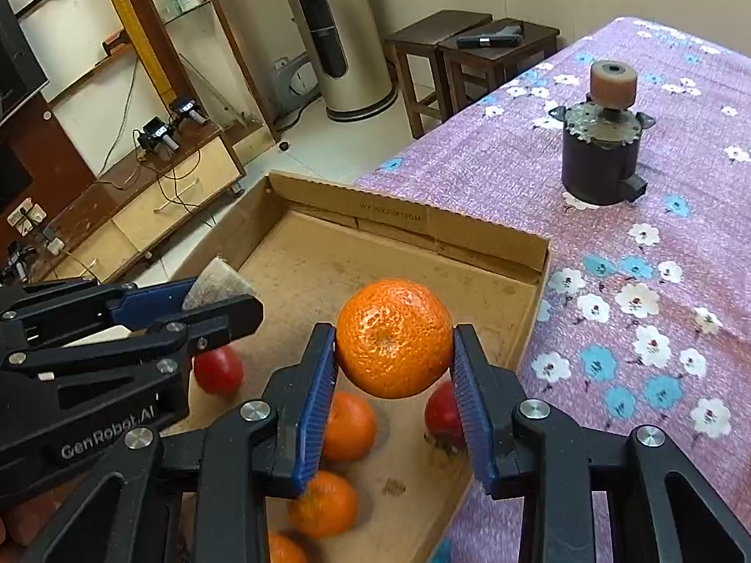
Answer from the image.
Q: Which side of the tan spool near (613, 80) would you tap to send it toward the middle of the picture, right or left?
A: right
Q: If a detector's box slid from the tan spool onto the dark red wrinkled fruit near (443, 425) by mistake, did it slide left or right?
A: left
Q: If the robot must leave behind whichever item appears nearer the bottom of the photo, which of the tan spool or the orange near (393, 328) does it take?
A: the tan spool
